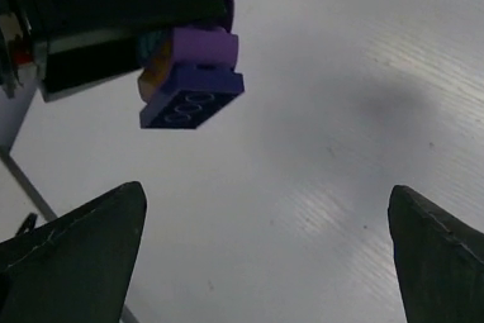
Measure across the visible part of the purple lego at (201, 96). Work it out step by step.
Actual size ≈ 3.9 cm
Endpoints: (153, 96), (236, 96)
Apparent size = 236 - 153 = 83 px
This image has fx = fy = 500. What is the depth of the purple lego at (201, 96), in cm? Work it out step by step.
Depth = focal length · actual size / apparent size = 500 · 3.9 / 83 = 23.5 cm
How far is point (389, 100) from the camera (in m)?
0.36
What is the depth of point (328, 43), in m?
0.40
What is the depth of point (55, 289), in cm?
9.4
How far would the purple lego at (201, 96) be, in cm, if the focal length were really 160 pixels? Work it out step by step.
Depth = focal length · actual size / apparent size = 160 · 3.9 / 83 = 7.5 cm
